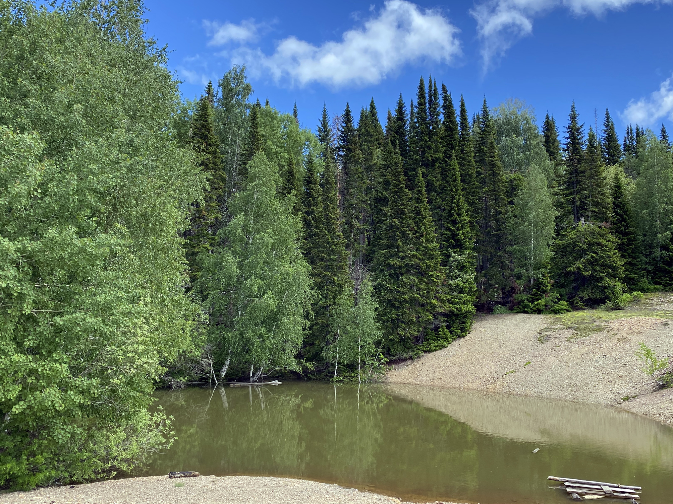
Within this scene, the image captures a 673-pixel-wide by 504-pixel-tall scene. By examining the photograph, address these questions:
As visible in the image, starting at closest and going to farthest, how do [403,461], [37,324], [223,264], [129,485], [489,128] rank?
[37,324] < [129,485] < [403,461] < [223,264] < [489,128]

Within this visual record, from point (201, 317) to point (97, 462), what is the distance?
574 inches

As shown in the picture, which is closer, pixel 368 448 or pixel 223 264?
pixel 368 448

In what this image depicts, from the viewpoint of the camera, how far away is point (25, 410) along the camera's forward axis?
9.07 m

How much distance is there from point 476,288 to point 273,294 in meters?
20.1

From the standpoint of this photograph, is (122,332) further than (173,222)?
No

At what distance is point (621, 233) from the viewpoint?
39.2 meters

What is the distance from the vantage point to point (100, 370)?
10.9m

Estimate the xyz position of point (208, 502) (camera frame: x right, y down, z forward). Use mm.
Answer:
(-2821, 5519, 9944)

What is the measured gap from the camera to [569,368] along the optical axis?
2731 centimetres

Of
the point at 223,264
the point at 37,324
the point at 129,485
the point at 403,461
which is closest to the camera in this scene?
the point at 37,324

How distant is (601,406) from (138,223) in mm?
23734

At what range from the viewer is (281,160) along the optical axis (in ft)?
146

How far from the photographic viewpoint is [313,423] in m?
21.0

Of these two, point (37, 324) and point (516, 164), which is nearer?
point (37, 324)

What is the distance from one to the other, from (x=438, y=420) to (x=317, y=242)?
1779 cm

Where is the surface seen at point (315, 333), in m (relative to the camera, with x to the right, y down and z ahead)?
(-1.59, 6.18, 33.97)

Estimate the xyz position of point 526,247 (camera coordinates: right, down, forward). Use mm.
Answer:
(17382, -420, 39892)

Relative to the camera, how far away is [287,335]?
28.9 metres

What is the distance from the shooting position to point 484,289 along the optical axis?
4167cm

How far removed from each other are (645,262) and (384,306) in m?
24.1

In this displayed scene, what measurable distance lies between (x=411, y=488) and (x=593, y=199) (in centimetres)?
3845

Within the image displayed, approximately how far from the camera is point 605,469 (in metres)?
13.7
